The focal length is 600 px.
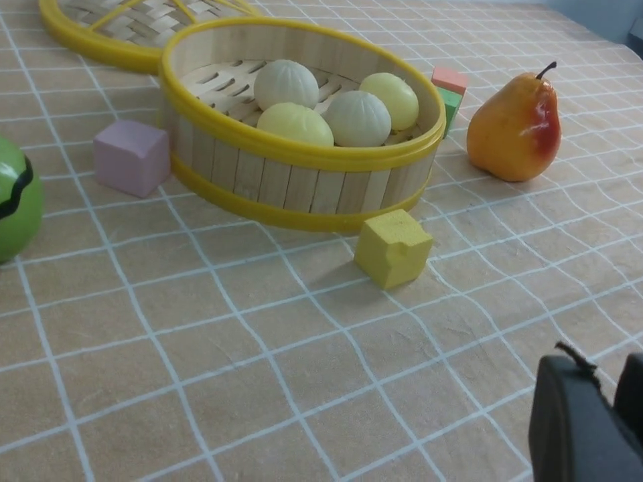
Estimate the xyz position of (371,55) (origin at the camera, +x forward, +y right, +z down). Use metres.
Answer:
(0.555, 0.046, -0.170)

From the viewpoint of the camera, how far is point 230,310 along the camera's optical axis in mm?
352

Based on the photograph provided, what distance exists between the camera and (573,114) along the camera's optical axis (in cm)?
73.5

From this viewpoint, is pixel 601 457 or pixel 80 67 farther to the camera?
pixel 80 67

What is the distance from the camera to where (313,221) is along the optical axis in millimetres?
425

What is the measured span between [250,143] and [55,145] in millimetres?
150

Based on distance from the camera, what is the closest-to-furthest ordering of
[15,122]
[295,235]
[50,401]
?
[50,401], [295,235], [15,122]

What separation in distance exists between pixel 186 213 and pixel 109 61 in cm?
22.4

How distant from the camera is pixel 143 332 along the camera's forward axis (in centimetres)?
32.7

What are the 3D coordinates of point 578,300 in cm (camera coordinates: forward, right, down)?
(42.9, 18.7, 4.3)

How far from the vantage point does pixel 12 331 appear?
0.312 metres

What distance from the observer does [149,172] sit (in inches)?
16.22

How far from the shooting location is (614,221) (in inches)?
21.08

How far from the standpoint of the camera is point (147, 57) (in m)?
0.557

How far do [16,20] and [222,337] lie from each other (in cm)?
43.7

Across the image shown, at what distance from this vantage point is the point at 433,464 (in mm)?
296

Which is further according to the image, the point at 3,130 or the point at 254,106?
the point at 254,106

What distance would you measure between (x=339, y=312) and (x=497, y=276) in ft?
0.441

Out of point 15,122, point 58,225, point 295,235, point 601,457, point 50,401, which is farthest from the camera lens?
point 15,122

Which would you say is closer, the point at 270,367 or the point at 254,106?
the point at 270,367

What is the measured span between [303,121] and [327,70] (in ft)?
0.570

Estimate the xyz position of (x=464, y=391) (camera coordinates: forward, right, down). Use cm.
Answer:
(33.7, 8.1, 8.6)

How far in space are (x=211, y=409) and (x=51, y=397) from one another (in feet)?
0.235
